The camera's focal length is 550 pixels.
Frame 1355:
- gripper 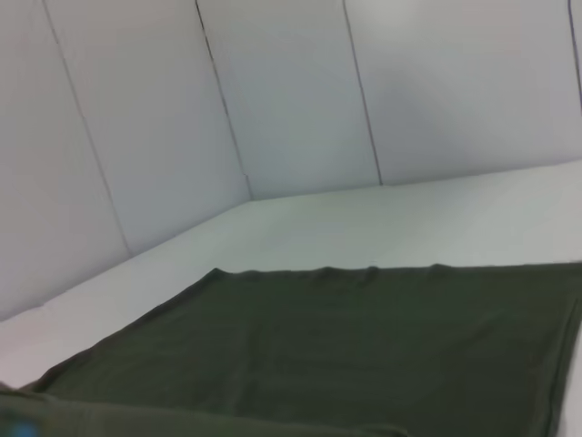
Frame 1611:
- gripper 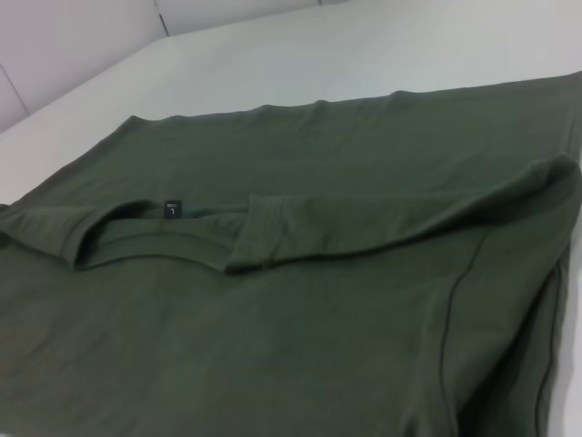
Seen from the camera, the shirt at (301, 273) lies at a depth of 33.5 centimetres.
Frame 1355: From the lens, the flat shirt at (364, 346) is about 50.5 centimetres away.
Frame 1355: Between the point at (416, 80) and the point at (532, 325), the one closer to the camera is the point at (532, 325).
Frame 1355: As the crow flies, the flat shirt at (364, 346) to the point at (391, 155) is 68.1 centimetres.
